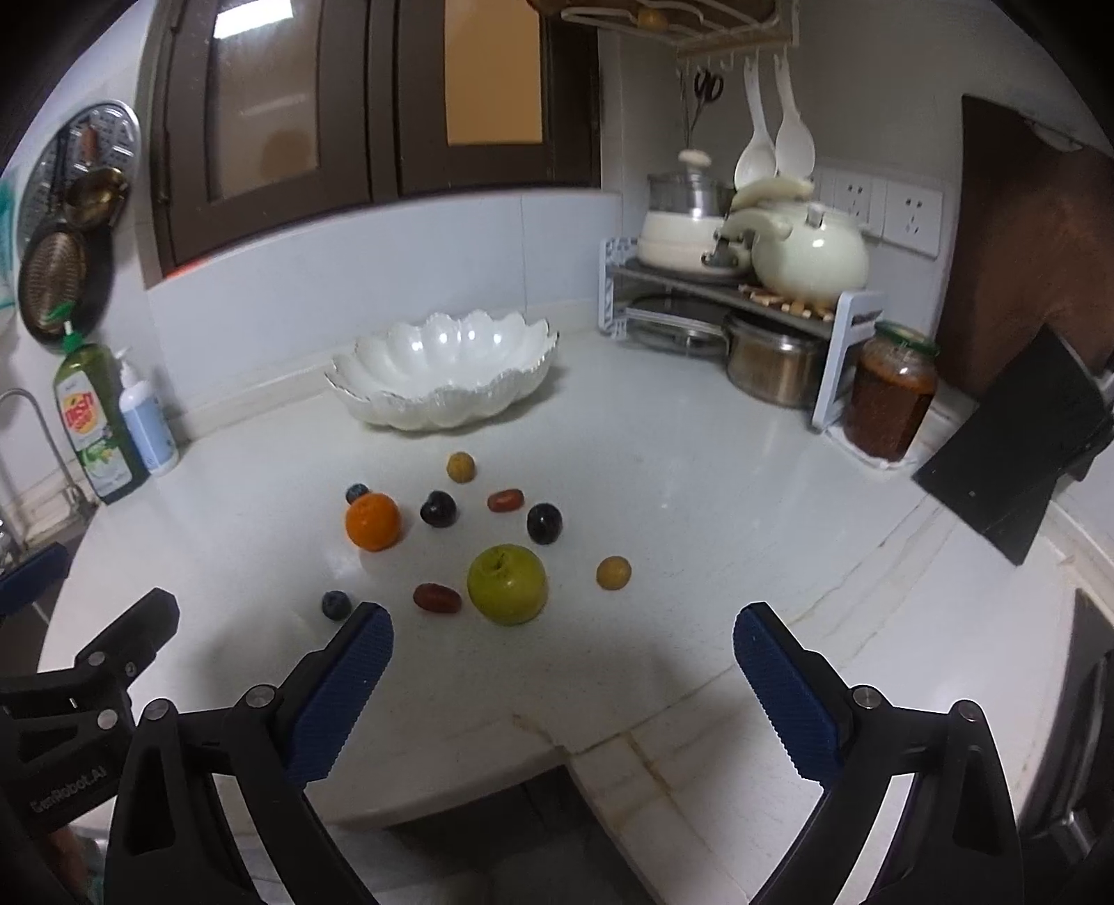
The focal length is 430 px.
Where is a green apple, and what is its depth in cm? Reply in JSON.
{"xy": [508, 589], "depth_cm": 23.3}
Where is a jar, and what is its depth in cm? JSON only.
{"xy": [895, 375], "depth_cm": 33.6}
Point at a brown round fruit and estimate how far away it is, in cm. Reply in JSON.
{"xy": [613, 573], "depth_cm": 27.3}
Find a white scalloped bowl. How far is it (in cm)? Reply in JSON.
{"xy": [446, 372], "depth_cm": 57.1}
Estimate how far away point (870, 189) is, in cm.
36.0
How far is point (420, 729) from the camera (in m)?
0.198
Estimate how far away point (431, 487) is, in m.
0.375
